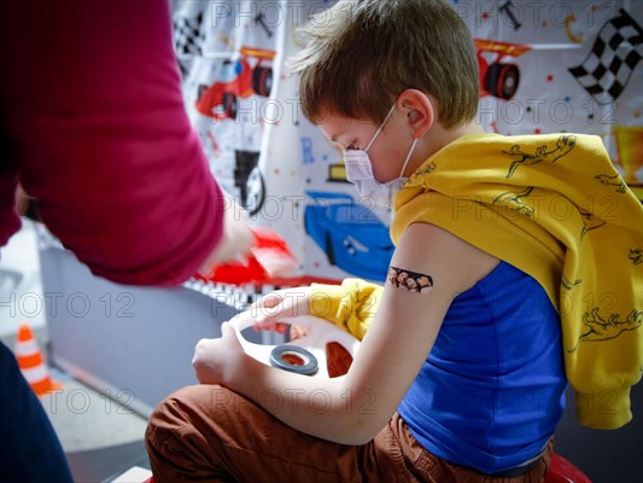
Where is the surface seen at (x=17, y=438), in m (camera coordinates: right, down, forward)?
(-0.31, 0.20, 0.53)

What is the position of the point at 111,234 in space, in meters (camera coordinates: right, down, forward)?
(-0.19, -0.01, 0.47)

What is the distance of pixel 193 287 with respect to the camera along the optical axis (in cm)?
150

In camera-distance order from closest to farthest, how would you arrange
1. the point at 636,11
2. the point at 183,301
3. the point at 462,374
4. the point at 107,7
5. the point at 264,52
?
the point at 107,7 < the point at 462,374 < the point at 636,11 < the point at 264,52 < the point at 183,301

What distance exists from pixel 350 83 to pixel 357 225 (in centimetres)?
59

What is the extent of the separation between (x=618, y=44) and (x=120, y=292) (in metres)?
1.54

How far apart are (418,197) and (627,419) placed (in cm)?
48

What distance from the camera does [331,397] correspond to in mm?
677

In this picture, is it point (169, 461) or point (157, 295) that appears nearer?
point (169, 461)

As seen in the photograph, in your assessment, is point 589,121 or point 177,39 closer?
point 589,121

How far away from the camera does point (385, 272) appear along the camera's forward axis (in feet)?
4.06

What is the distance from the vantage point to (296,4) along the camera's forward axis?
1.23m

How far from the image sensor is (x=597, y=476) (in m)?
1.15

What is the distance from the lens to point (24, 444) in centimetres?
53

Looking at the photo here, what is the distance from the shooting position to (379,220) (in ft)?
4.09

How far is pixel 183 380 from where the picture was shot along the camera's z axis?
163 centimetres

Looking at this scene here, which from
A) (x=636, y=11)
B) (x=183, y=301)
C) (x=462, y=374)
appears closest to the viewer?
(x=462, y=374)

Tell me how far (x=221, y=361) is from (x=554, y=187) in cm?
54

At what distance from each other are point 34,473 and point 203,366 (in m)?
0.31

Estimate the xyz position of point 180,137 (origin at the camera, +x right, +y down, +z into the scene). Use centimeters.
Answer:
(-13, -10, 48)

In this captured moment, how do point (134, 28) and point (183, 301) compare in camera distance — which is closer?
point (134, 28)

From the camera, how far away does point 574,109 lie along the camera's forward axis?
1020 millimetres

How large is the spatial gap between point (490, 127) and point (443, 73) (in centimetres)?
42
